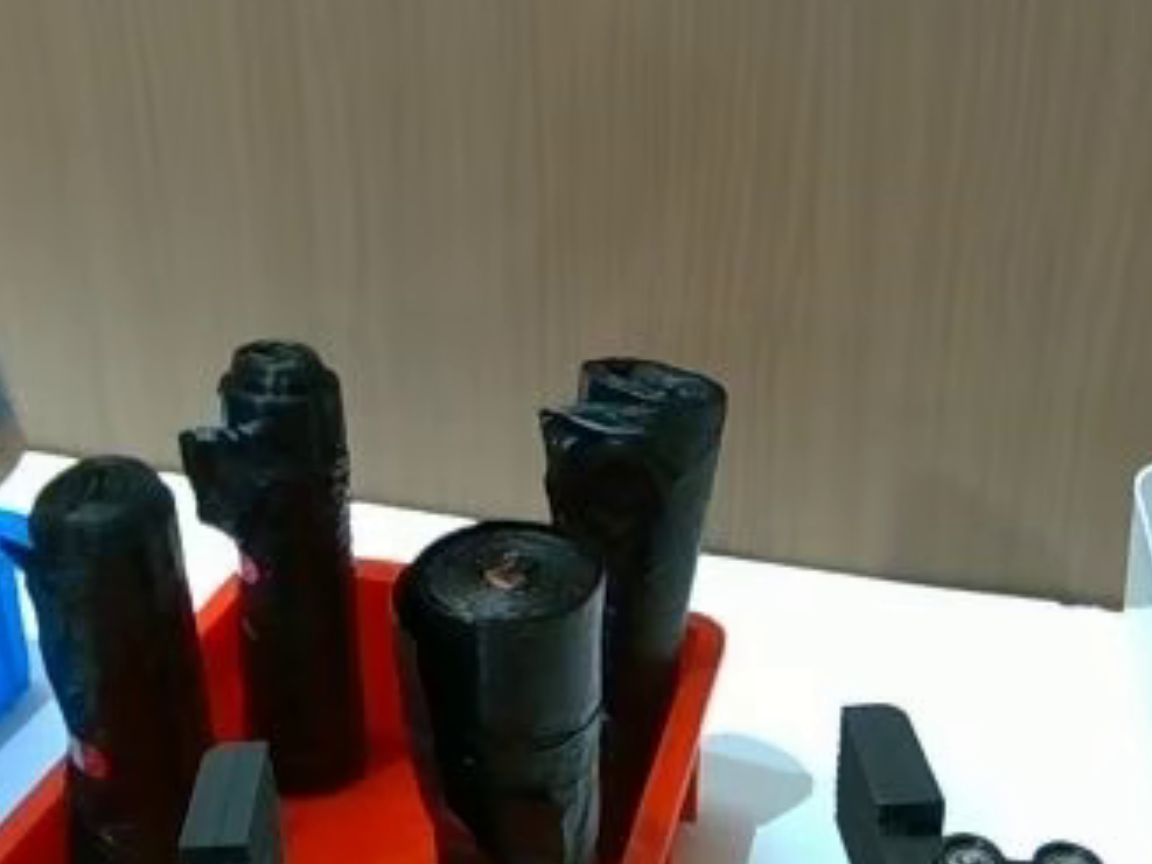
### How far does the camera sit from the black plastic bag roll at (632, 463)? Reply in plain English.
It's 411 mm away.

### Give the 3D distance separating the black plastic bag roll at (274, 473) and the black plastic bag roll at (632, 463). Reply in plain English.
Roughly 117 mm.

